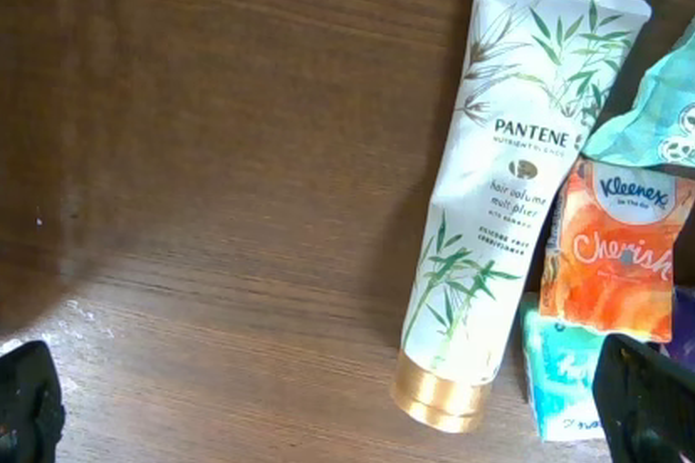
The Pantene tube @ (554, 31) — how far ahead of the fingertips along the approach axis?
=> It's 16.8cm.
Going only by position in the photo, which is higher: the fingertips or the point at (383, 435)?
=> The fingertips are higher in the photo.
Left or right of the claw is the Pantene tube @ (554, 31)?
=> Right, no doubt.
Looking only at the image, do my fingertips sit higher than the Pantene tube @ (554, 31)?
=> No.
